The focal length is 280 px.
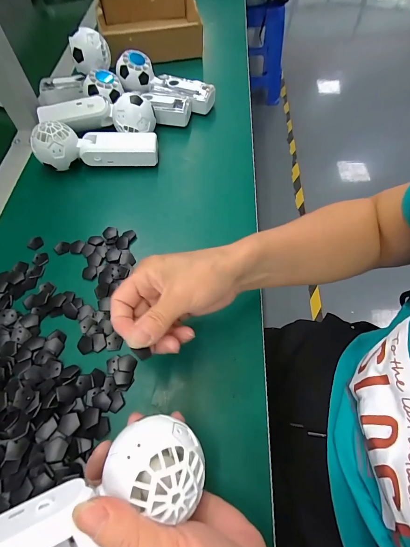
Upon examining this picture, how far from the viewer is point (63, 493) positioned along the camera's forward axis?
0.503 feet

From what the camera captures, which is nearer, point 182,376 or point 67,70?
point 182,376

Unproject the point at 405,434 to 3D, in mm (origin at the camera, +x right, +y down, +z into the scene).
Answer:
(138, 111, 193)

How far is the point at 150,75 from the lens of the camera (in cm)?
48.6

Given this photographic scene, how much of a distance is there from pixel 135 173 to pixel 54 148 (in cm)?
11.2

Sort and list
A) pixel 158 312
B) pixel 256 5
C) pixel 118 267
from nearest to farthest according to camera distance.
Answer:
pixel 158 312, pixel 118 267, pixel 256 5

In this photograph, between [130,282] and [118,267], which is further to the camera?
[118,267]

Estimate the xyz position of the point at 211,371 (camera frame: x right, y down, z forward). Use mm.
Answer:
(7, 101, 285)

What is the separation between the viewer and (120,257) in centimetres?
34.3

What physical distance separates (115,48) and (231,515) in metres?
0.71

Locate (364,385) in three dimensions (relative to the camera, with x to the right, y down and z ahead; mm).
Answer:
(133, 94, 234)

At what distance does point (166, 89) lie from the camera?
19.14 inches

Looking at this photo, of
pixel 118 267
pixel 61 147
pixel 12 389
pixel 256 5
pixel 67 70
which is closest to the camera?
pixel 12 389

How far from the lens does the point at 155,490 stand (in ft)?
0.49

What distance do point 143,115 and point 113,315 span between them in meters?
0.32

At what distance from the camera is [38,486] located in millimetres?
217

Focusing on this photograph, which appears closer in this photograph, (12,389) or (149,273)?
(149,273)

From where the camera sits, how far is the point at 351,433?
0.861 feet

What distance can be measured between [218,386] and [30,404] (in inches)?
6.80

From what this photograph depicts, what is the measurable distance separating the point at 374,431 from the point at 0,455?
0.985 ft

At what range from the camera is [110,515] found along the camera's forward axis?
13.6cm

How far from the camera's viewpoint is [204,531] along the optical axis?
0.508 feet

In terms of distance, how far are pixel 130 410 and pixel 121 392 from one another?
0.02 metres
